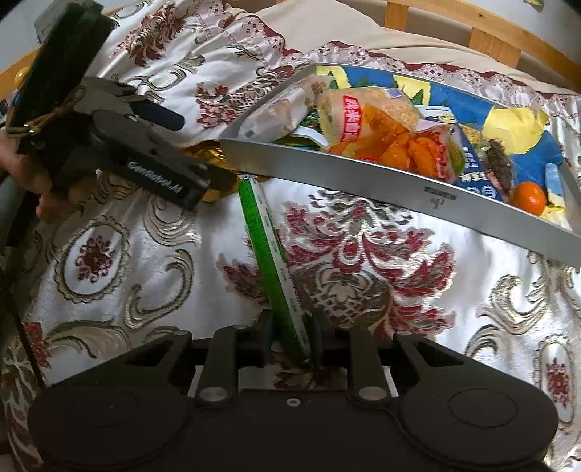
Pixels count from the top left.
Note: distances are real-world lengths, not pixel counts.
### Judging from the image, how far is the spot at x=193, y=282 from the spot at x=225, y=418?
14.6 cm

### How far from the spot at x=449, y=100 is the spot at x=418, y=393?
38.1 cm

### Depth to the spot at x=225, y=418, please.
4.8 cm

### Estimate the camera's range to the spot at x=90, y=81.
13.6 cm

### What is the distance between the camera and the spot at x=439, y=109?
25.1 cm

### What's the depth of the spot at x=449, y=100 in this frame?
28.5 cm

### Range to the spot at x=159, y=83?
28.2 cm

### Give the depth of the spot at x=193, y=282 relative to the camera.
18.2 cm

